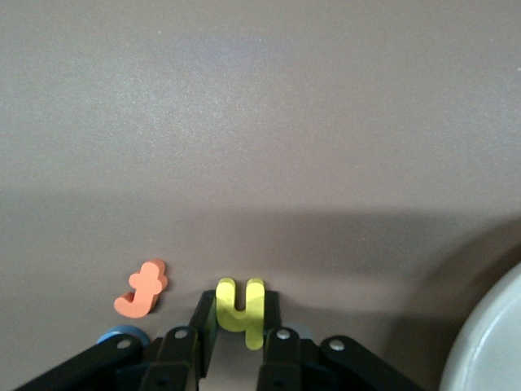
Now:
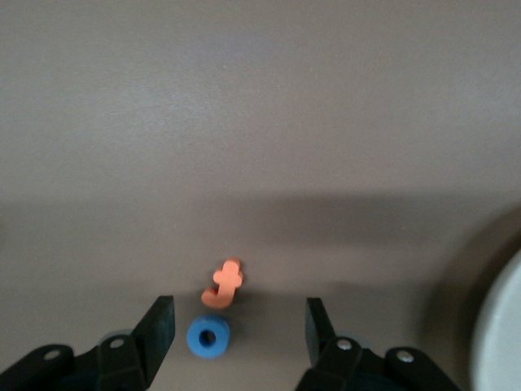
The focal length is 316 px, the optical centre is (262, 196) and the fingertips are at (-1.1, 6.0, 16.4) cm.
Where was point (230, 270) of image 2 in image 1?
[150, 273]
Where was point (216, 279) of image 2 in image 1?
[132, 283]
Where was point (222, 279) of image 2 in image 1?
[139, 283]
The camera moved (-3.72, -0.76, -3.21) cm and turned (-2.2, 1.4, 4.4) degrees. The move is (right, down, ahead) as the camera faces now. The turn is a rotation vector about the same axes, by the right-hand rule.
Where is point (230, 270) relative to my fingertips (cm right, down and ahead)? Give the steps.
Same point in image 1: (150, 273)
Lens distortion: small
Without the rotation = (150, 273) rotated by (2.2, -1.4, -4.4) degrees = (148, 270)
Shift in x = 148 − 230 = -82 px
Pixels from centre = 148 − 262 = -114 px
Depth = (focal length × move right − pixels from centre × move ahead) / shift = (316 × (-3.72) − (-114) × (-3.21)) / (-82) = (-1175.52 − 365.94) / (-82) = -1541.46 / (-82) = 18.8 cm
Right of the camera = (x − centre x) × depth / focal length = (230 − 262) × 18.8 / 316 = -1.9 cm
Down from the camera = (y − centre y) × depth / focal length = (270 − 196) × 18.8 / 316 = 4.4 cm
Offset = (right, down, depth) − fingertips = (-1.9, 4.4, 18.8) − (-1.1, 6.0, 16.4) = (-0.8, -1.6, 2.4) cm
Between the fingers? no
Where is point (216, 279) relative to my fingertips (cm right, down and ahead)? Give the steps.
Same point in image 1: (132, 283)
Lens distortion: small
Without the rotation = (132, 283) rotated by (2.2, -1.4, -4.4) degrees = (131, 281)
Shift in x = 131 − 216 = -85 px
Pixels from centre = 131 − 262 = -131 px
Depth = (focal length × move right − pixels from centre × move ahead) / shift = (316 × (-3.72) − (-131) × (-3.21)) / (-85) = (-1175.52 − 420.51) / (-85) = -1596.03 / (-85) = 18.8 cm
Right of the camera = (x − centre x) × depth / focal length = (216 − 262) × 18.8 / 316 = -2.7 cm
Down from the camera = (y − centre y) × depth / focal length = (279 − 196) × 18.8 / 316 = 4.9 cm
Offset = (right, down, depth) − fingertips = (-2.7, 4.9, 18.8) − (-1.1, 6.0, 16.4) = (-1.6, -1.1, 2.4) cm
Between the fingers? no
